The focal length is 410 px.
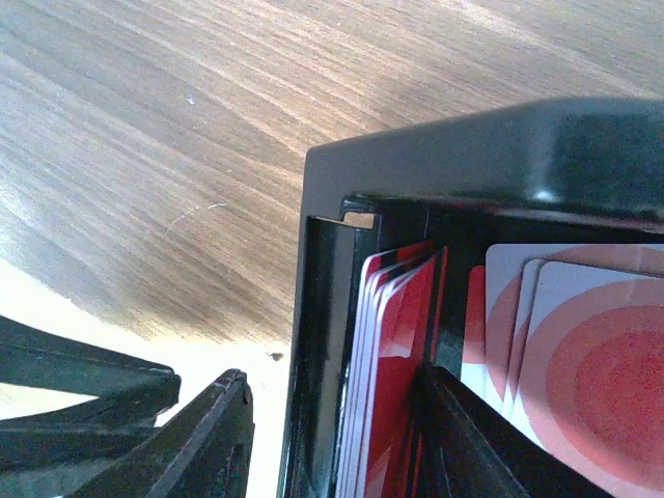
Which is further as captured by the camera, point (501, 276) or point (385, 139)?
point (501, 276)

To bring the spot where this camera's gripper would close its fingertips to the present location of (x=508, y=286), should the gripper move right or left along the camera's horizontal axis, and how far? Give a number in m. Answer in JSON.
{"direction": "right", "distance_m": 0.041}

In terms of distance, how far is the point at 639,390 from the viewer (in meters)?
0.088

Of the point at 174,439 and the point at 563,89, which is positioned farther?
the point at 563,89

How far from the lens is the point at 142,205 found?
0.140 metres

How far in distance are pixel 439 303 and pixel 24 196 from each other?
15.9 cm

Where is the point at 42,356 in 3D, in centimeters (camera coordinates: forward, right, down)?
(9.4, -6.9, 2.5)

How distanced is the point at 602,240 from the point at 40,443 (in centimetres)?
12.1

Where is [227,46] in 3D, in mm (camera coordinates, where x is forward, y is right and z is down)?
(124, -33, -63)

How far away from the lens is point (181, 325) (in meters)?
0.141

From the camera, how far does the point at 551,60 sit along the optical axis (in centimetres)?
10.1

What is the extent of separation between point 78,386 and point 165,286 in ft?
0.149

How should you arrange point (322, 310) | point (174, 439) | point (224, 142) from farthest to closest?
point (224, 142)
point (322, 310)
point (174, 439)

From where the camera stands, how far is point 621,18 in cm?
9.6

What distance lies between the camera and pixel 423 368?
90 millimetres

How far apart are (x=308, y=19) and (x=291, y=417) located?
0.108 meters

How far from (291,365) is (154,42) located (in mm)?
113

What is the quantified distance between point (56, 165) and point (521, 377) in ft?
0.551

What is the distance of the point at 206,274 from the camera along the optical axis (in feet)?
0.444

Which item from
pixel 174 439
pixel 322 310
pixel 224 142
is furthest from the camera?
pixel 224 142

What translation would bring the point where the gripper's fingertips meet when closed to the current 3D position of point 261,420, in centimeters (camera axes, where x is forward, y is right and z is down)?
(4.0, -2.5, 2.4)

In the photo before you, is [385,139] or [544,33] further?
[544,33]

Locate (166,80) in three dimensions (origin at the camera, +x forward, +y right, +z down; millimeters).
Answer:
(132, -55, -56)

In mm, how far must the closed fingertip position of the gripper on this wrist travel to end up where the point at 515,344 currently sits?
44

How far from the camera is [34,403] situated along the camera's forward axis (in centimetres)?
16.5

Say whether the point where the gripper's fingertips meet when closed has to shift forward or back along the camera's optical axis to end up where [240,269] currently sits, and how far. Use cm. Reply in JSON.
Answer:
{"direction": "forward", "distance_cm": 3.6}

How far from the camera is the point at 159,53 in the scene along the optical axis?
0.131 m
